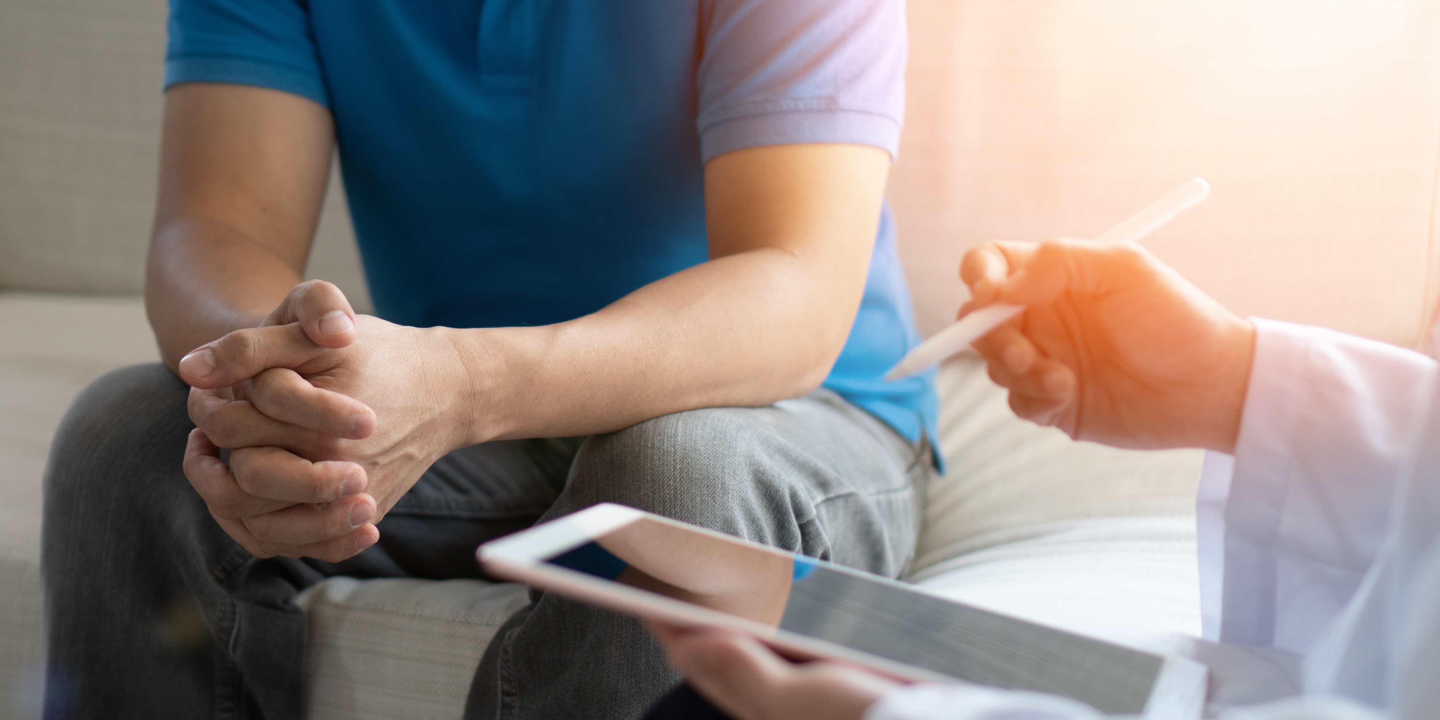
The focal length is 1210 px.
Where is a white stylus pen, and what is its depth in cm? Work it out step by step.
Pixel: (1004, 310)
Edges: (886, 379), (1209, 183)
Size in pixels = √((1209 - 886)² + (379 - 183)²) = 378 px
Physical size ≈ 16.0 cm
Depth = focal length × physical size / size in pixels = 1210 × 16.0 / 378 = 51.2 cm
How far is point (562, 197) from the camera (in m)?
0.669
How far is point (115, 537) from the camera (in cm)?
58.7
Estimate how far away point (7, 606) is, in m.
0.654
